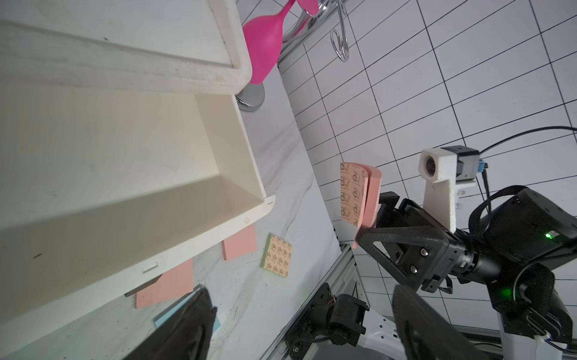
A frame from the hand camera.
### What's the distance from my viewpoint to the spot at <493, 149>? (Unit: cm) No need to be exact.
48 cm

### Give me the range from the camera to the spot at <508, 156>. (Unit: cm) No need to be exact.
47 cm

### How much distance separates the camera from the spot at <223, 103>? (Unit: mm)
229 mm

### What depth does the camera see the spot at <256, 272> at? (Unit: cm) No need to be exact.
45 cm

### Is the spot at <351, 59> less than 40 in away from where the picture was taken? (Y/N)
Y

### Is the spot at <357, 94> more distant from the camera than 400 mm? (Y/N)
Y

